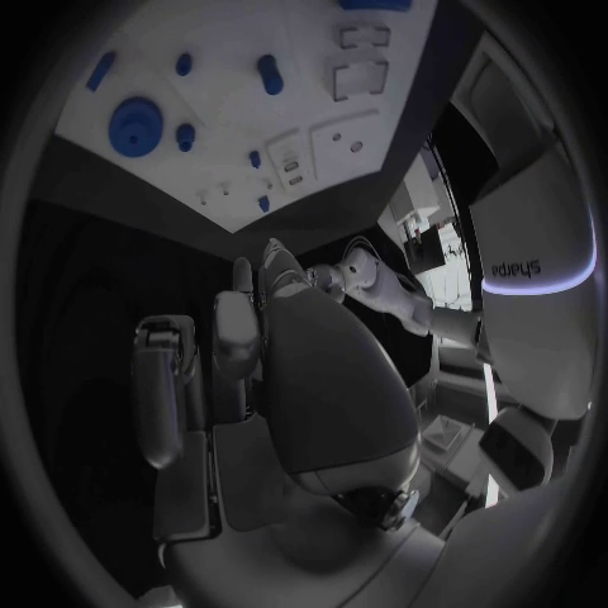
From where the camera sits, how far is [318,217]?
48.2 centimetres

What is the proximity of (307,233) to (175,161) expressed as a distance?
452 mm

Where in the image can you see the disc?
(132, 127)

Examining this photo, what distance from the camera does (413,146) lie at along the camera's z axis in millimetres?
257

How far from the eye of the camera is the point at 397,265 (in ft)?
4.340

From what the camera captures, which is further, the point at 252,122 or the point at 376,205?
the point at 376,205

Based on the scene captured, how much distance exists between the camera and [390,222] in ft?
4.750

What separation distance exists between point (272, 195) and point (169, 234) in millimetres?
228

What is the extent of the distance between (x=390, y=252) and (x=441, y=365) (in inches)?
97.77

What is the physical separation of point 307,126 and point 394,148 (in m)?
0.209

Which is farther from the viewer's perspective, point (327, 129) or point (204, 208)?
point (204, 208)

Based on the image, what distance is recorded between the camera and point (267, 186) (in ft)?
0.890

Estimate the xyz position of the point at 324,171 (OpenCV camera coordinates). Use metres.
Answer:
(0.048, -0.205, 0.290)

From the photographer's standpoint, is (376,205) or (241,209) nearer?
(241,209)

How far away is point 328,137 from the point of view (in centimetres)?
21.1

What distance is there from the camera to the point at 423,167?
1.191 m

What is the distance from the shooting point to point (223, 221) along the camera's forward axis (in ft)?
1.067

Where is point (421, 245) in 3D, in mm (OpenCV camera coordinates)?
(1229, -476, 1429)
